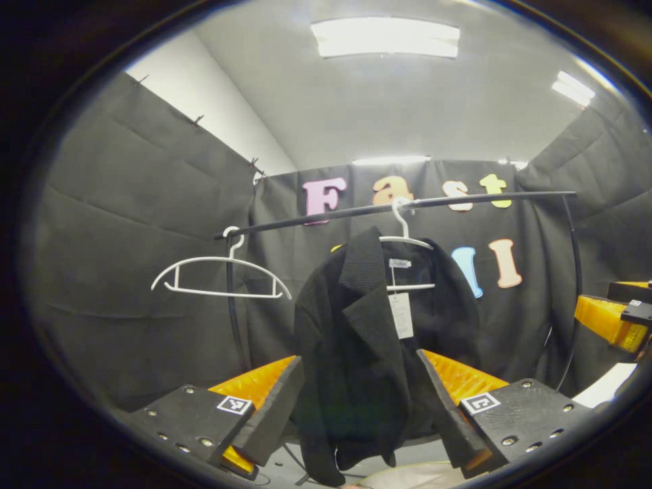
From where the camera stands, is the spot at pixel (477,223) or the black rail at (466,199) closer?
black rail at (466,199)
From where the camera stands, is the white paper tag at (401,314) or the spot at pixel (261,102) closer?
white paper tag at (401,314)
From where the camera stands, is the spot at pixel (409,176) or the spot at pixel (261,359) closer?
spot at pixel (261,359)
